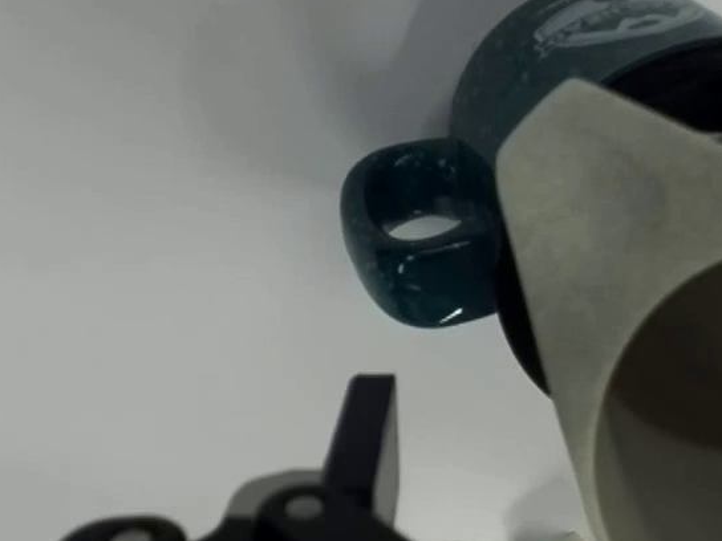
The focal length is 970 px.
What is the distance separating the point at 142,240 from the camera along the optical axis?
1.024 ft

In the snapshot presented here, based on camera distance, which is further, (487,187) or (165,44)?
(165,44)

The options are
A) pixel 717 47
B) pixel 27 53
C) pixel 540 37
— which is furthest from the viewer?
pixel 27 53

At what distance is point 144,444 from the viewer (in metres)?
0.35

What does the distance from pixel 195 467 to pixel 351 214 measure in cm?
14.0

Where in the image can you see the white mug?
[593,219]

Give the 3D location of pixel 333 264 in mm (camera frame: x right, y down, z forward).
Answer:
(-8, -2, 323)

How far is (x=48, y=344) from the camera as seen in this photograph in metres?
0.33

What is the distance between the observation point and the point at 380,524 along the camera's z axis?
113 mm

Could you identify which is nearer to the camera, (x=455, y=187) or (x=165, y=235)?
(x=455, y=187)

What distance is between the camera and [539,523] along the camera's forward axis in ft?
1.27

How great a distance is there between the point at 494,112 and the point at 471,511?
186mm

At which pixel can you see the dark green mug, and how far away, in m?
(540, 60), 0.246 m

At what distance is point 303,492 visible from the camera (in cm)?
11.9

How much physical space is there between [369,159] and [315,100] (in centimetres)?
3.5

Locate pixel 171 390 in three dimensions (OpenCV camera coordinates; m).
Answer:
(-0.063, 0.041, 0.341)

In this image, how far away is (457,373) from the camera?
35.0 cm

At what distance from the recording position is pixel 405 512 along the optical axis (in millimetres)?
379

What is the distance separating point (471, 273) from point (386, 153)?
0.05 metres
